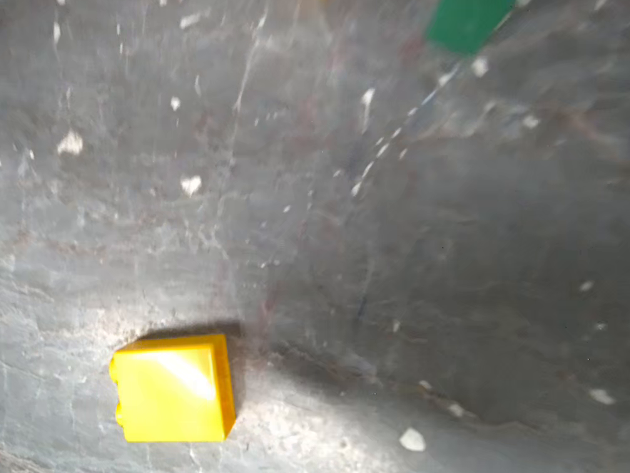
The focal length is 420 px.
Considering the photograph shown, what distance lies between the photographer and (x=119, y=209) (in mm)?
152

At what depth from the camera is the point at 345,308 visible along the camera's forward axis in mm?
148

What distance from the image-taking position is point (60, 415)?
6.13 inches

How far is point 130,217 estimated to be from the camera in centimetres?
15.2

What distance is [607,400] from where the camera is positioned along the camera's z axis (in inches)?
5.63

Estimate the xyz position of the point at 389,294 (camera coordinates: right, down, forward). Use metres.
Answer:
(0.023, 0.019, 0.147)

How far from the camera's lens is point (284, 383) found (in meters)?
0.149

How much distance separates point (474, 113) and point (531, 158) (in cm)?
2.1

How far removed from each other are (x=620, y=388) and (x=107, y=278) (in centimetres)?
17.4

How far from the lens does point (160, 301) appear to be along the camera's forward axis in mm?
152

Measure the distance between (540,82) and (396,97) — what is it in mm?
40

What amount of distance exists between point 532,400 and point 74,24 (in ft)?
0.661

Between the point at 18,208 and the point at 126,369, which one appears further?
the point at 18,208

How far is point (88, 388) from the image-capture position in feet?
0.507

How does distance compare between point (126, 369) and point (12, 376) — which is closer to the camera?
point (126, 369)

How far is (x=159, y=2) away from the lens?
0.492 ft

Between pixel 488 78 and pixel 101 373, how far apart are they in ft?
0.547

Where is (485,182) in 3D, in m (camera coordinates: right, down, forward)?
(0.050, -0.015, 0.144)

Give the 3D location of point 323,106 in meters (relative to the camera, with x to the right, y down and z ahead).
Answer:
(0.001, -0.040, 0.147)

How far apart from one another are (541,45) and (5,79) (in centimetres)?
18.8
